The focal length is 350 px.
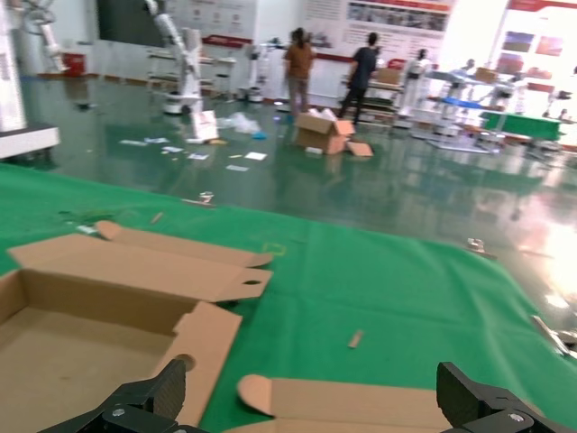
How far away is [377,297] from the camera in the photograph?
0.536 metres

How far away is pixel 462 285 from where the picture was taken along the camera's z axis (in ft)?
1.943

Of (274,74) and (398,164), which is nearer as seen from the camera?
(398,164)

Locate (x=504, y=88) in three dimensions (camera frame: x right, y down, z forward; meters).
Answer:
(3.061, -1.859, 4.999)

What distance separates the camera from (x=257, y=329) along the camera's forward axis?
1.445 ft

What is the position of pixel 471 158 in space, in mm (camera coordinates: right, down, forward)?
(2537, -850, 4931)

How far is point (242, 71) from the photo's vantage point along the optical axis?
6.129 m

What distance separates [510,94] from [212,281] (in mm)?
5863

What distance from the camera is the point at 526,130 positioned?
4.486m

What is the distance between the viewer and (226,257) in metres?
0.583

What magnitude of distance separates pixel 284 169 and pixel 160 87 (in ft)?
12.419

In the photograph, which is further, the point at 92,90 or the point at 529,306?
the point at 92,90

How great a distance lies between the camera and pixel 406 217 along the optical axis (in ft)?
9.470

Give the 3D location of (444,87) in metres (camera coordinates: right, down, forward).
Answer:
(2.387, -2.036, 5.419)

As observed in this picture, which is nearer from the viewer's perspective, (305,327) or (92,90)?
(305,327)

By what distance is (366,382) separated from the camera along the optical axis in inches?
15.17

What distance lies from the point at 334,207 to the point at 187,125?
2.542 m

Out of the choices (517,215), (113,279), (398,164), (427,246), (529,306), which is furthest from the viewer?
(398,164)

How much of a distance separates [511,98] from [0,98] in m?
6.070

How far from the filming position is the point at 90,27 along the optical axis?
5.951 m

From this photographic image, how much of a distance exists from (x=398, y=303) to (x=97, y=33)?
7252mm

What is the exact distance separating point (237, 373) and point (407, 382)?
189 mm

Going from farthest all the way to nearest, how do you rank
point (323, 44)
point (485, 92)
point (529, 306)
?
point (323, 44), point (485, 92), point (529, 306)
